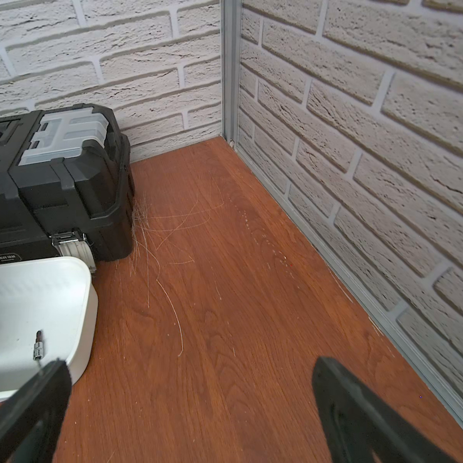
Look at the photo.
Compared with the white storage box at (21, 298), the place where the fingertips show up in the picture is lower.
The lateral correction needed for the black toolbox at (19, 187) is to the left.
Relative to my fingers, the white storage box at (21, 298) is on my left.
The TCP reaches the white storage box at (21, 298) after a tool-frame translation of 26.7 cm left, 18.1 cm down and 24.8 cm forward.
